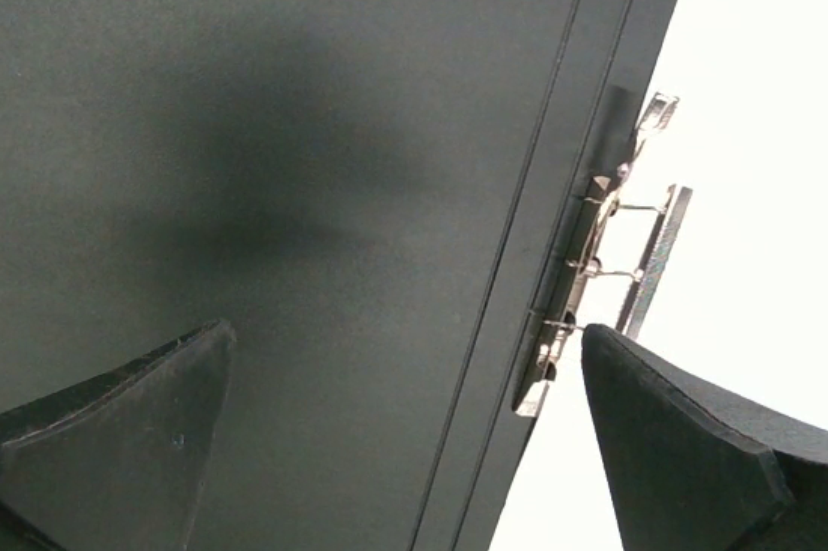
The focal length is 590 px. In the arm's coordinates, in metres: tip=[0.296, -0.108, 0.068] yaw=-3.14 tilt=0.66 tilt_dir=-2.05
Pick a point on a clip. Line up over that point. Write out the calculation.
Clip: at (584, 252)
Spot straight below the gripper: (357, 273)
Error right in the picture: about 0.082 m
Error up in the picture: about 0.002 m
Picture right, in the arm's axes = (cos(yaw), sin(yaw)) = (cos(-3.14), sin(-3.14)) = (-1.000, -0.002)
Picture up, in the arm's axes = (-sin(yaw), cos(yaw)) = (0.002, -1.000)
Move = error right * picture right + error up * picture up = 0.082 * (-1.000, -0.002) + 0.002 * (0.002, -1.000) = (-0.082, -0.002) m
Goal = tip + move = (0.296, -0.108) + (-0.082, -0.002) = (0.214, -0.110) m
Distance to move = sqrt((-0.082)^2 + (-0.002)^2) = 0.082 m
Lined up before moving (within 0.02 m)? 0.082 >= 0.02, so no
